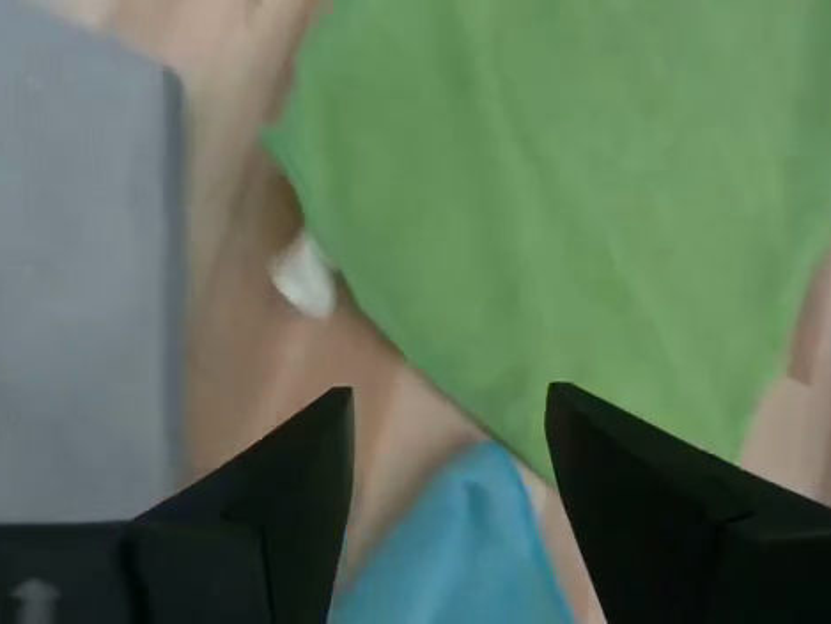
1. How far away is the green towel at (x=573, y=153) from the hand's fingertips?
My estimate: 7.1 inches.
